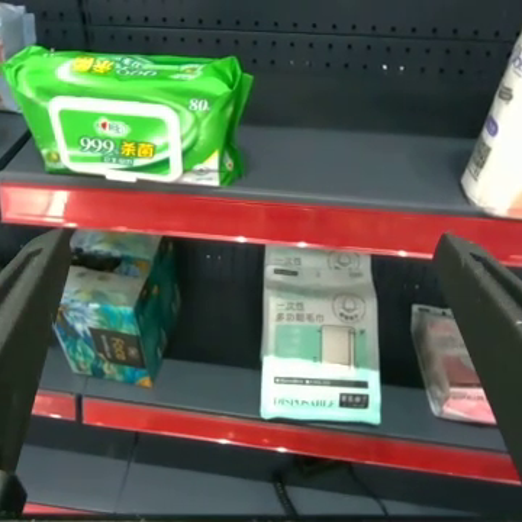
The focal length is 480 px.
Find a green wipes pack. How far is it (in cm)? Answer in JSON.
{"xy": [131, 116], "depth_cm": 39.0}
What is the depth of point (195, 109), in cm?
38.4
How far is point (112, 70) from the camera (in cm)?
39.4
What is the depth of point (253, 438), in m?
0.685
